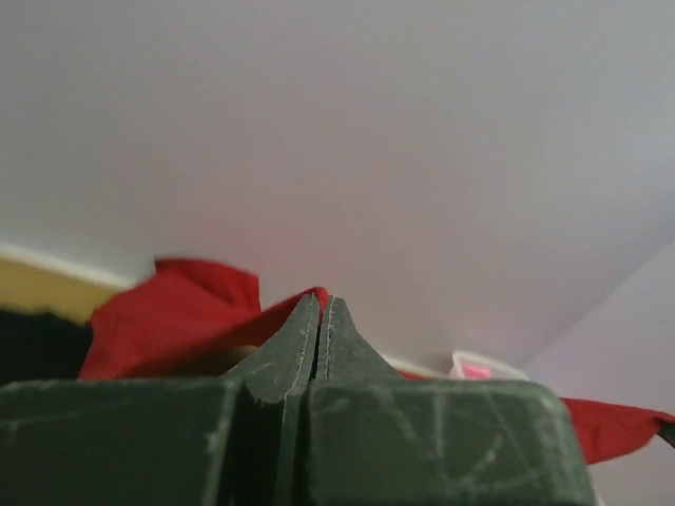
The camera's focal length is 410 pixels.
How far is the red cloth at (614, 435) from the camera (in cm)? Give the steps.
Actual size ≈ 5.9 cm
Edges: (611, 459), (619, 404)
Size in pixels = √((619 - 611)² + (459 - 404)²) = 56 px
Depth = focal length · actual size / size in pixels = 410 · 5.9 / 56 = 43.2 cm
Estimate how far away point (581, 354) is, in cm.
93.2
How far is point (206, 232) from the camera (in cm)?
69.5
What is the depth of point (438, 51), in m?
0.55
